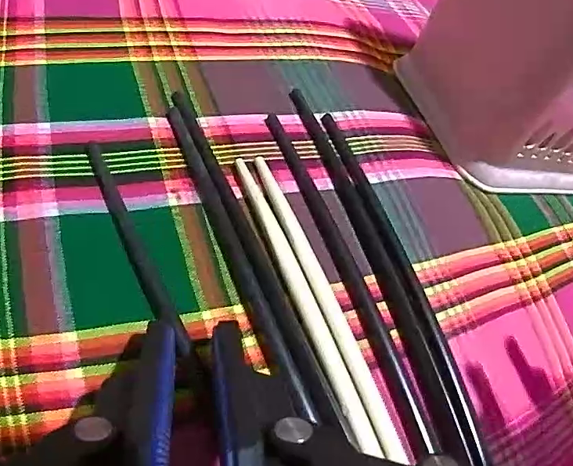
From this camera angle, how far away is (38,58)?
16.5 centimetres

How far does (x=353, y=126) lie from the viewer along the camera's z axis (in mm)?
210

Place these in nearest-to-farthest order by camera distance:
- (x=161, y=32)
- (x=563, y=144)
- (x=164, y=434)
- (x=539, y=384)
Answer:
(x=164, y=434)
(x=539, y=384)
(x=161, y=32)
(x=563, y=144)

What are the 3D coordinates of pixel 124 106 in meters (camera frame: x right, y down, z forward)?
(-0.059, -0.047, 0.168)

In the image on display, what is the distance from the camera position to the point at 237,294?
0.144 metres

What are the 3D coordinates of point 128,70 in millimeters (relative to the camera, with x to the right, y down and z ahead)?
(-62, -66, 179)

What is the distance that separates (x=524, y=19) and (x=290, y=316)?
16.4 centimetres

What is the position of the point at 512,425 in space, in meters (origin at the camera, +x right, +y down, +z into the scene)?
(0.087, 0.071, 0.155)

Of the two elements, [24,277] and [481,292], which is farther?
[481,292]

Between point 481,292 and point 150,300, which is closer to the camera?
point 150,300

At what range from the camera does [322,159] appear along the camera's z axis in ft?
0.626

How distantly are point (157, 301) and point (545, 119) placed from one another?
18.8cm

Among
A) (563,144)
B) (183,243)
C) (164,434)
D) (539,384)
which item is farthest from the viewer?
(563,144)

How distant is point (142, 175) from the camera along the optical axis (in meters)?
0.154

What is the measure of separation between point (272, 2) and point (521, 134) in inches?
5.95

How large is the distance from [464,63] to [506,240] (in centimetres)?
8.8

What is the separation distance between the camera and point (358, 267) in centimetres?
16.5

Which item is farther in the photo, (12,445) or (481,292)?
(481,292)

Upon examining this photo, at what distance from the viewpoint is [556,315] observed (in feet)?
0.651

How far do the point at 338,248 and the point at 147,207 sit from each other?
0.216 ft

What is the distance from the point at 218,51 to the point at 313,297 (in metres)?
0.123

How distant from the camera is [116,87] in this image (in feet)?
0.562

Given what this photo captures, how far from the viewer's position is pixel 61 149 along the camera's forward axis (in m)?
0.146
